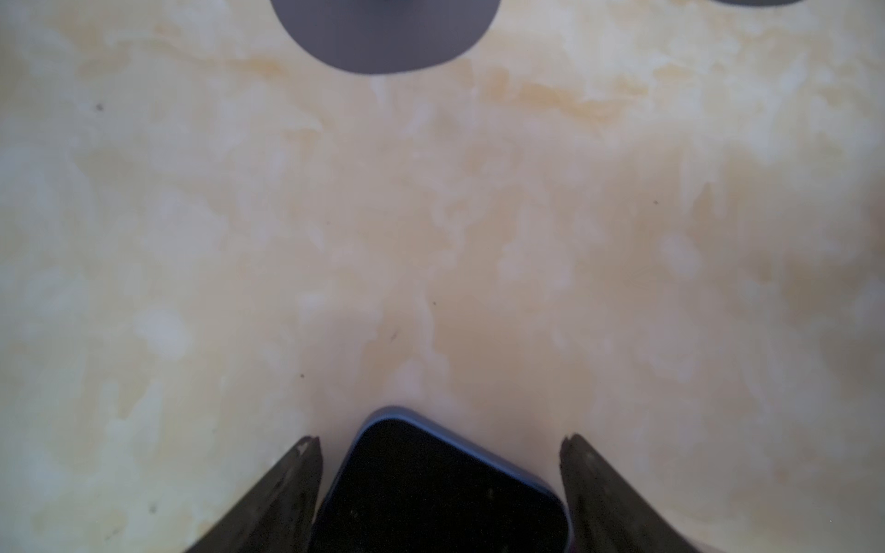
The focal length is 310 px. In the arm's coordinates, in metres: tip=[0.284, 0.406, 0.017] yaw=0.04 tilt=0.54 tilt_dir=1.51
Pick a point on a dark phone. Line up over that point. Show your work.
Dark phone: at (422, 492)
Going straight down, the gripper lands at: (436, 451)
Offset right in the picture ≈ -0.004 m
Offset up in the picture ≈ -0.011 m
Picture right, in the arm's axes = (cos(yaw), sin(yaw)) = (cos(0.04), sin(0.04)) = (0.999, 0.040)
Picture up, in the arm's axes = (-sin(yaw), cos(yaw)) = (-0.040, 0.999)
Move = offset right × picture right + offset up × picture up = -0.004 × (0.999, 0.040) + (-0.011) × (-0.040, 0.999) = (-0.004, -0.011) m
Target = tip + move = (0.284, 0.406) + (-0.004, -0.011) = (0.280, 0.395) m
Length of the move = √((-0.004)² + (-0.011)²) = 0.012 m
Already lined up (within 0.02 m)? 0.012 < 0.02, so yes
